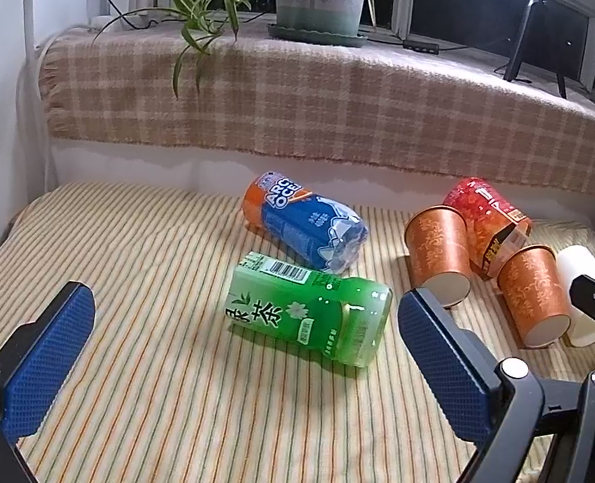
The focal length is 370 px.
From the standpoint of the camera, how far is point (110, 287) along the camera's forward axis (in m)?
0.308

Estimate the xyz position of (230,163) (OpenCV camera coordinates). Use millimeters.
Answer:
(-84, -99, 455)

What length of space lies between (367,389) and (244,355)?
0.099 meters

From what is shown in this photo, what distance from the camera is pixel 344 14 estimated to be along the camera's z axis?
0.436 m

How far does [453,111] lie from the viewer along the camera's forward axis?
41.0cm

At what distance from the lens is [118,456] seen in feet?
0.614

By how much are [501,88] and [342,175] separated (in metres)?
0.249

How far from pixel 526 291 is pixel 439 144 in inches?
8.75

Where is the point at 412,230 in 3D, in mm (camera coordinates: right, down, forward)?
(121, -9, 375)

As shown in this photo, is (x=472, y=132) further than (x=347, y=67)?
Yes

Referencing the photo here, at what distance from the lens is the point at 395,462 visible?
0.214m

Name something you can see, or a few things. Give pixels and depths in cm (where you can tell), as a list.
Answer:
- green bottle (307, 323): 25.7 cm
- red tub (490, 222): 36.2 cm
- white cup (575, 264)

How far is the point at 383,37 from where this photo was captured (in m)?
1.004

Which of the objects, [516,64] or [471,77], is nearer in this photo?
[471,77]

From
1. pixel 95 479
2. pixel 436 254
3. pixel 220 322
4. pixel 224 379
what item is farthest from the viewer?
pixel 436 254

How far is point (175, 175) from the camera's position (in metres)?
0.462

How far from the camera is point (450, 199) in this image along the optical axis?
0.401 metres

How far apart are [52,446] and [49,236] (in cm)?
25.5
